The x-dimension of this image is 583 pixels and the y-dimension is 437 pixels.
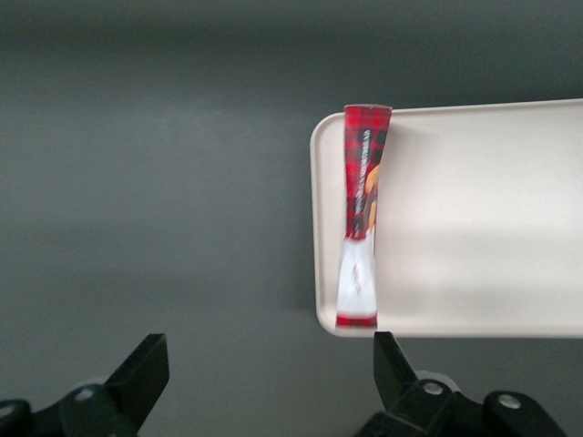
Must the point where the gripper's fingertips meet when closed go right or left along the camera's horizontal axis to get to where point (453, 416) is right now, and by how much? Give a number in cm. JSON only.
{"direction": "right", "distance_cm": 5.5}

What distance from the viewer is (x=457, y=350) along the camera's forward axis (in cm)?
42.7

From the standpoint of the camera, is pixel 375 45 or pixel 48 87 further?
pixel 48 87

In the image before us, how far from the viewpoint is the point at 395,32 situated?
384 millimetres

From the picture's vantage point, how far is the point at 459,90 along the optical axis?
0.385m

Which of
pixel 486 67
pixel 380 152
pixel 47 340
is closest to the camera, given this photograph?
pixel 380 152

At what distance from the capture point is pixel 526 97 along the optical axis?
1.241 ft

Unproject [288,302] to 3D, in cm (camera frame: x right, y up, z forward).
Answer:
(-0.7, -10.0, 44.3)

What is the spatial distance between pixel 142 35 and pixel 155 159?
14.5cm

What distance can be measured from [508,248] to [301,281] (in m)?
0.243

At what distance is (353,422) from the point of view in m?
0.458

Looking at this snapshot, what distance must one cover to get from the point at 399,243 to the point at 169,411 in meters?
0.387

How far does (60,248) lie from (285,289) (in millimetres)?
306

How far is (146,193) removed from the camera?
1.455ft

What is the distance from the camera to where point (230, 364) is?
466mm

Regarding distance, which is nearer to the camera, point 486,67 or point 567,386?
point 486,67

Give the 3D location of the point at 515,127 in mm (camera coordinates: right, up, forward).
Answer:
(241, 104, 382)

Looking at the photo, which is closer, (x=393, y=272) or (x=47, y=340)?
(x=393, y=272)

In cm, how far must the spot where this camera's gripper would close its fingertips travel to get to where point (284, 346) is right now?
30.8

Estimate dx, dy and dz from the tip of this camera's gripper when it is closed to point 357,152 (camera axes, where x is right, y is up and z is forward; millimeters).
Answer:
(67, 114, 142)

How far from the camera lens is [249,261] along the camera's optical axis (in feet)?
1.448

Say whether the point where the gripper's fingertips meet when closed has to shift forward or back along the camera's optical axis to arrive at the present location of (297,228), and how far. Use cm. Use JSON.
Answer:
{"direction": "forward", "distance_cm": 26.4}

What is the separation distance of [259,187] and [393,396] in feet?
1.099

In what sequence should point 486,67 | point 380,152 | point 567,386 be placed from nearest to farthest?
1. point 380,152
2. point 486,67
3. point 567,386

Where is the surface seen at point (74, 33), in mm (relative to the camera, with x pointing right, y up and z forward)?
(-266, 230, 425)

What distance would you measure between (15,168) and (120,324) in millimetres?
245

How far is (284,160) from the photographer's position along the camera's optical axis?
41.8 cm
